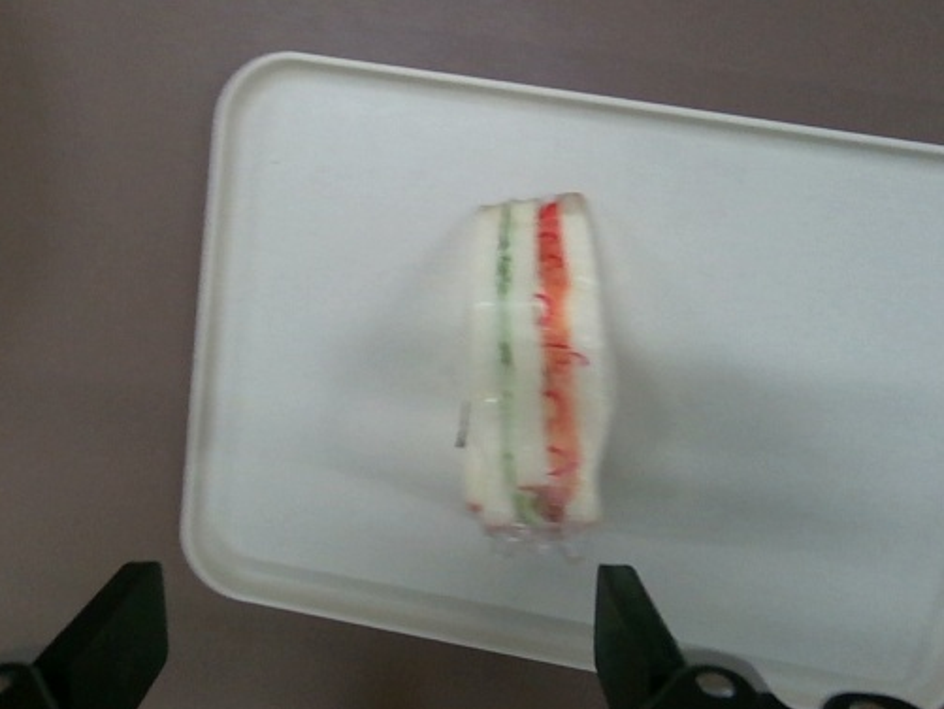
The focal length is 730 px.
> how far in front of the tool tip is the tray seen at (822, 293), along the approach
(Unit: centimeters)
16.7
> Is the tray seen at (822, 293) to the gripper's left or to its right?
right
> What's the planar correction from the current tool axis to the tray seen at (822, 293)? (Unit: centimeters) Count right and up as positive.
(18.2, 4.6)
